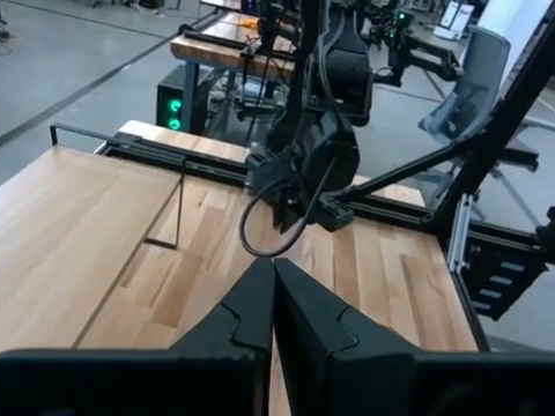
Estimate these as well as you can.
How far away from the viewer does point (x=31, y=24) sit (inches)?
About 151.5 inches.
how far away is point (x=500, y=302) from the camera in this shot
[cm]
89.4 centimeters, roughly.
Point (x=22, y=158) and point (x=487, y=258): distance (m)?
2.329 meters
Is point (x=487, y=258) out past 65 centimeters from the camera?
Yes.
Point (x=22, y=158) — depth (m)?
It's roughly 2.062 meters from the lens.
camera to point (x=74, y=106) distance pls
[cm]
Looks like 268.1 centimeters.
